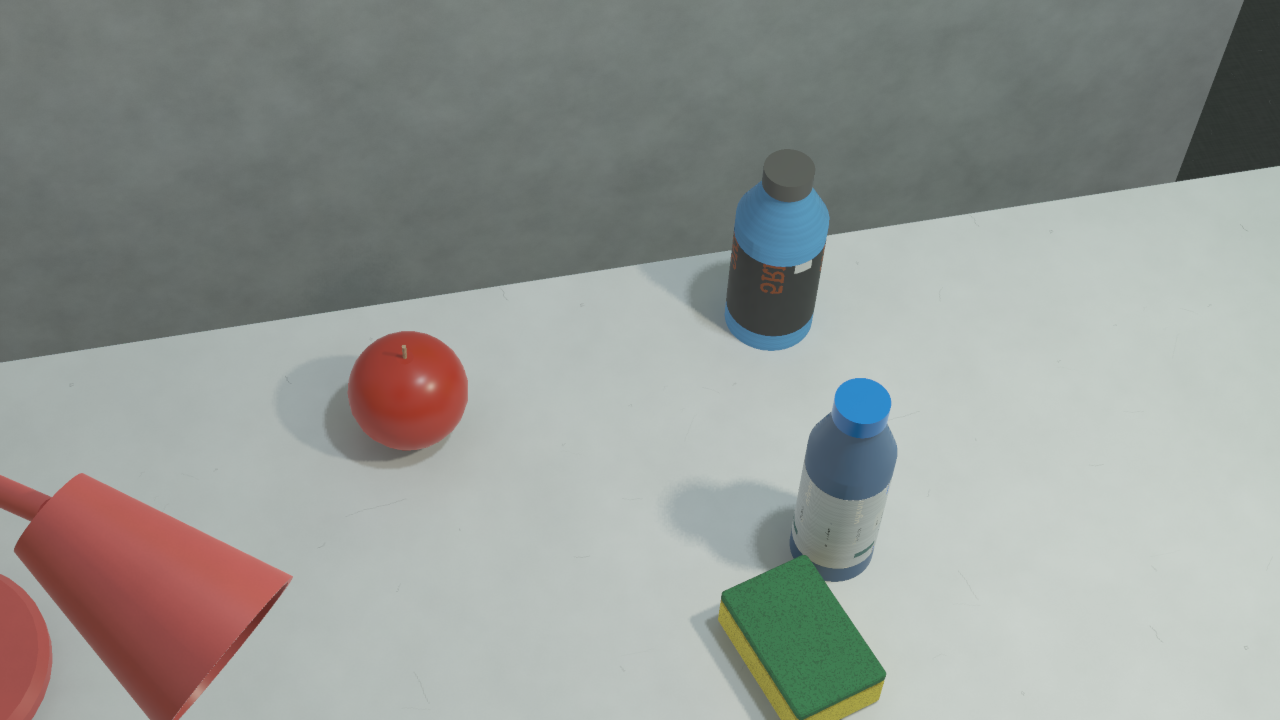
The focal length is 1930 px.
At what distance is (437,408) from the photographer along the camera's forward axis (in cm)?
111.8

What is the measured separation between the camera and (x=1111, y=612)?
110.9cm

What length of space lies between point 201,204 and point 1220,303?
2.751 feet

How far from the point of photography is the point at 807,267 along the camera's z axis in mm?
1157

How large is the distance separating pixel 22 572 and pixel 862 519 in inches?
18.72

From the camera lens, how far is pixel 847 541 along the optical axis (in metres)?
1.079

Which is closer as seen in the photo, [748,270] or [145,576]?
[145,576]

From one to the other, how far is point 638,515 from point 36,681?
34.8cm

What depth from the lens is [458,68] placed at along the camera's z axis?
5.148 feet

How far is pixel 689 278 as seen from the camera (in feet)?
4.093

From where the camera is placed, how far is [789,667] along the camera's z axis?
3.431ft

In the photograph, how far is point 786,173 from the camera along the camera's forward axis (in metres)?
1.118

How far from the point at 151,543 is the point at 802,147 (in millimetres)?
1088

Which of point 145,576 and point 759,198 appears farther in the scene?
point 759,198

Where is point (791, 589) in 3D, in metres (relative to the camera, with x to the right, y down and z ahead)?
(0.084, 0.128, 1.075)

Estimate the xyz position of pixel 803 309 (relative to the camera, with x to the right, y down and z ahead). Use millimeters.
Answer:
(101, -31, 1191)

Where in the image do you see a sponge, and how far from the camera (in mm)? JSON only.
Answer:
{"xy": [801, 644], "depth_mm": 1054}

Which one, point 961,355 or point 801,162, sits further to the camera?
point 961,355
